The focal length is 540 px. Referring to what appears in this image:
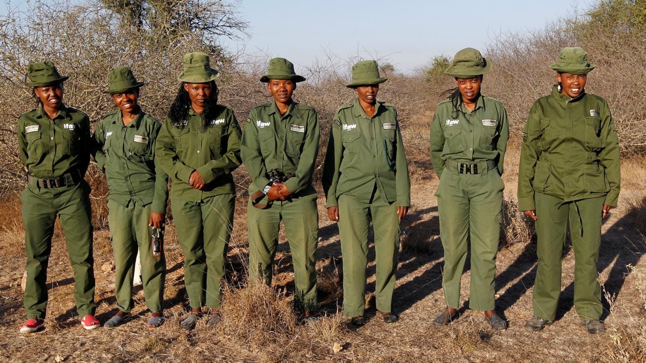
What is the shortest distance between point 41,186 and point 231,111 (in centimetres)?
159

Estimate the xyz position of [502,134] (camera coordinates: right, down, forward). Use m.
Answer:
(1.38, -0.36, 4.19)

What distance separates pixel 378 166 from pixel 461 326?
135 centimetres

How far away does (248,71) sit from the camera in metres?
8.80

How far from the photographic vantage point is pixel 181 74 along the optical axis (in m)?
4.22

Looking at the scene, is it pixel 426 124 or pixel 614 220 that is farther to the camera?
pixel 426 124

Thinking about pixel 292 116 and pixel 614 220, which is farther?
pixel 614 220

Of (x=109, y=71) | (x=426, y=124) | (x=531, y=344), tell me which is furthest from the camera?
(x=426, y=124)

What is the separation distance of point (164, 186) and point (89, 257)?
93cm

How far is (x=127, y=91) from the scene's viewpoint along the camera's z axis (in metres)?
4.34

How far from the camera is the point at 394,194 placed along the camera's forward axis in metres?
4.23

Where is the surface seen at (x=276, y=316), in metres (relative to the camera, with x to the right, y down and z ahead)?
(-0.35, 1.02, 4.11)

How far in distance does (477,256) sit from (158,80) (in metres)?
5.12

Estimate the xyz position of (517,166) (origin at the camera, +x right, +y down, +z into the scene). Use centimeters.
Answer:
(403, -30, 1128)

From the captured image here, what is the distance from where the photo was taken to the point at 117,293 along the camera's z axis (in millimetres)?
4418

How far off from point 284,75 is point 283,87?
0.31 ft

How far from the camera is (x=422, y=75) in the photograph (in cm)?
2416

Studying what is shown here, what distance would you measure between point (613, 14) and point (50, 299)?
14210 millimetres

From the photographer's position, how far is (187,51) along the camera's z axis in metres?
7.87

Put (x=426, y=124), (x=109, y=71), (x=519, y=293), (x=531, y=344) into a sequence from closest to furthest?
(x=531, y=344) → (x=519, y=293) → (x=109, y=71) → (x=426, y=124)

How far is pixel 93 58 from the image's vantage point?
23.5 feet

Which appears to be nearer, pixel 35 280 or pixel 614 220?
pixel 35 280

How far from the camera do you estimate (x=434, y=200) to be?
9641 millimetres
